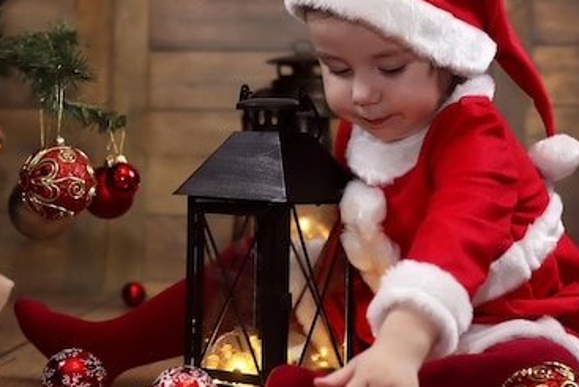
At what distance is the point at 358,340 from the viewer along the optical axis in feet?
4.91

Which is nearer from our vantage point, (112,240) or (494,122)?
(494,122)

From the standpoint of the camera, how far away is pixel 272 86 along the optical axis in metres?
2.28

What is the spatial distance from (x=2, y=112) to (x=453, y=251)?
1.55 metres

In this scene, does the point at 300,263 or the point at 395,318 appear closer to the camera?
the point at 395,318

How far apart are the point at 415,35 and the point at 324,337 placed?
388 mm

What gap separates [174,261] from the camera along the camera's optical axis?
2555 millimetres

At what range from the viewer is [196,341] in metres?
1.43

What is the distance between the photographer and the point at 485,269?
1249 mm

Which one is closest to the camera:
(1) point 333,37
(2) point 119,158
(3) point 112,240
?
(1) point 333,37

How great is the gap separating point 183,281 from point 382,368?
47 cm

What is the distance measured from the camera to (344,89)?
1360mm

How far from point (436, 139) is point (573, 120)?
1194mm

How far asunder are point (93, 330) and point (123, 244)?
1.00 meters

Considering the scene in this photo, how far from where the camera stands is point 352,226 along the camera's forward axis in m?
1.40

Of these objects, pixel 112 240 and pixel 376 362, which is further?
pixel 112 240

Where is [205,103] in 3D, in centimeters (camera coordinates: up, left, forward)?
(19, 18, 253)

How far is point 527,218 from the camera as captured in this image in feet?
4.60

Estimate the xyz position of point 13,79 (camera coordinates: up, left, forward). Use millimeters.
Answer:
(242, 588, 2510)

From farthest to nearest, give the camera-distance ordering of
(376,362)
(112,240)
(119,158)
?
1. (112,240)
2. (119,158)
3. (376,362)

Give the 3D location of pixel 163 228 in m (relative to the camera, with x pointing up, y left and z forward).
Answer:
(-0.07, 0.27, 2.55)

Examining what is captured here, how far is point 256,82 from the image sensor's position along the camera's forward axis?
2523mm

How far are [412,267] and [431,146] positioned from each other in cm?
23
